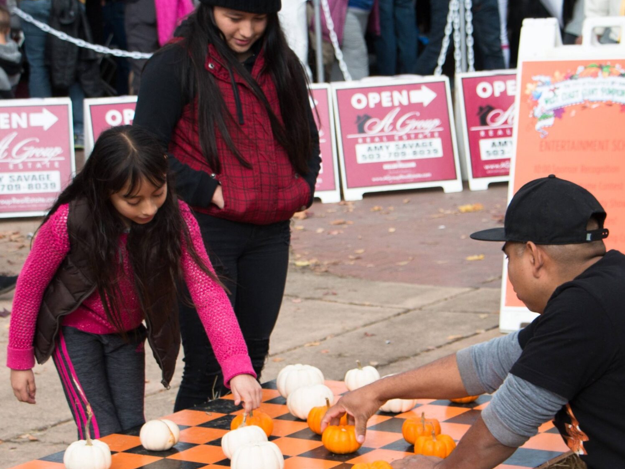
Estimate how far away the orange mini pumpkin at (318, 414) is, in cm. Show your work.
Edges: (327, 397), (316, 434)
Real span: about 12.9 cm
Span in the image = sqrt((327 - 316)^2 + (434 - 397)^2) = 39 px
Focal length: about 1070 px
Depth = focal length * real span / span in the image = 1070 * 12.9 / 39 = 353.9 cm
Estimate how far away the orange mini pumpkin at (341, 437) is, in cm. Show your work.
Edges: (323, 443), (361, 443)
Real span: about 12.0 cm
Span in the image = 361 - 323 = 38 px
Depth = focal length * real span / span in the image = 1070 * 12.0 / 38 = 337.9 cm
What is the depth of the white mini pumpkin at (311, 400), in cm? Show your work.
Edges: (289, 411), (331, 389)
Real span: about 16.6 cm
Span in the image = sqrt((331 - 289)^2 + (411 - 389)^2) = 47 px
Depth = focal length * real span / span in the image = 1070 * 16.6 / 47 = 377.9 cm
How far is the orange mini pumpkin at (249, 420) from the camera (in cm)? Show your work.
Edges: (232, 420), (273, 428)
Real span: about 14.3 cm
Span in the image = sqrt((273 - 232)^2 + (428 - 420)^2) = 42 px
Depth = focal length * real span / span in the image = 1070 * 14.3 / 42 = 364.3 cm
